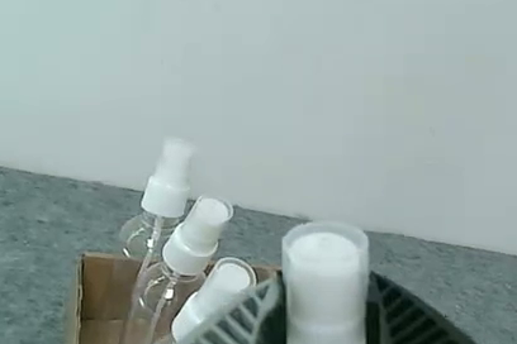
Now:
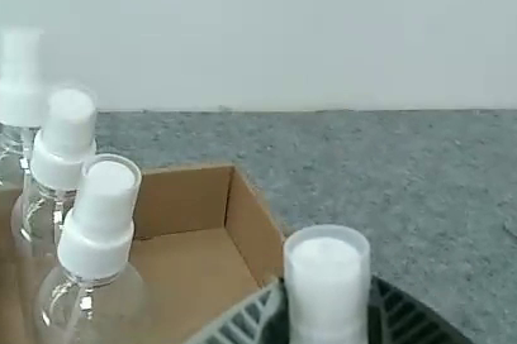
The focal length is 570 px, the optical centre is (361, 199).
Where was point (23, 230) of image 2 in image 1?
[140, 298]
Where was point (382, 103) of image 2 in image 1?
[442, 236]
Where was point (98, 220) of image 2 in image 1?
[216, 307]
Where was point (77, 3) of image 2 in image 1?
[207, 112]
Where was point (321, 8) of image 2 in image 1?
[405, 147]
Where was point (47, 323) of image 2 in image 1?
out of view
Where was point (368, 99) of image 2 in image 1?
[430, 230]
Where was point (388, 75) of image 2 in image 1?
[453, 212]
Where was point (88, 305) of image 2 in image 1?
out of view
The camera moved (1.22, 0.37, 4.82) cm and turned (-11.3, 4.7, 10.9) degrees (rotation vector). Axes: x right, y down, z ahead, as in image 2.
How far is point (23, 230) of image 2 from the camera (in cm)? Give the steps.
In image 1: (140, 298)
Lens distortion: small
Without the rotation = (140, 298) rotated by (11.3, -4.7, -10.9) degrees = (103, 231)
Disparity in x = 103 - 23 = 80 px
Pixels from centre = 103 - 361 = -258 px
Depth = (focal length * move right - pixels from centre * move ahead) / disparity = (570 * 1.22 - (-258) * 4.82) / 80 = (695.4 - (-1243.56)) / 80 = 1938.96 / 80 = 24.2 cm
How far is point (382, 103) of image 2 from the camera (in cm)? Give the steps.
In image 1: (442, 236)
Lens distortion: small
Without the rotation = (442, 236) rotated by (11.3, -4.7, -10.9) degrees = (390, 112)
Disparity in y = 112 - 103 = 9 px, too small to triangulate
Depth by eye: about 63.8 cm
